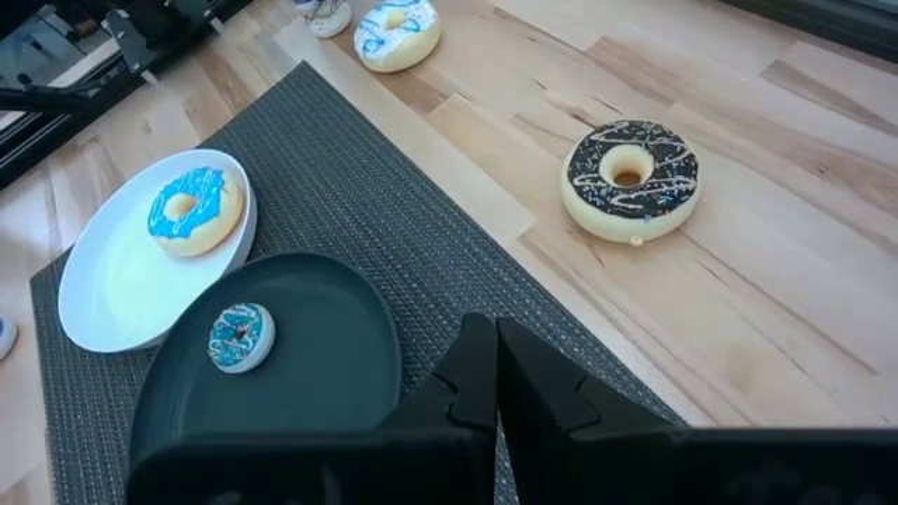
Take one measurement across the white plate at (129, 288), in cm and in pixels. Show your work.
Real size ≈ 19.2 cm
Edges: (68, 334), (241, 167)
Apparent size = √((241 − 68)² + (334 − 167)²) = 240 px
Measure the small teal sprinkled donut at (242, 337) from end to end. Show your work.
Real size ≈ 4.9 cm
Edges: (241, 303), (241, 372)
Apparent size = 372 − 303 = 69 px
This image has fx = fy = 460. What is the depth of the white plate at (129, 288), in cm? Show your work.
Distance = focal length × real size ÷ apparent size = 460 × 19.2 ÷ 240 = 36.8 cm
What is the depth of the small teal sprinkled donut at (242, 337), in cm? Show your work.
Distance = focal length × real size ÷ apparent size = 460 × 4.9 ÷ 69 = 32.7 cm
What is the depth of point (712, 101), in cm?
31.2
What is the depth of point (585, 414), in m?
0.062
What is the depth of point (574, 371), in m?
0.077
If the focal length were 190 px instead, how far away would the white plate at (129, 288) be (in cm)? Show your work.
Distance = focal length × real size ÷ apparent size = 190 × 19.2 ÷ 240 = 15.2 cm
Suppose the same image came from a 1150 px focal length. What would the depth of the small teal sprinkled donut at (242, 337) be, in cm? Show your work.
Distance = focal length × real size ÷ apparent size = 1150 × 4.9 ÷ 69 = 81.7 cm
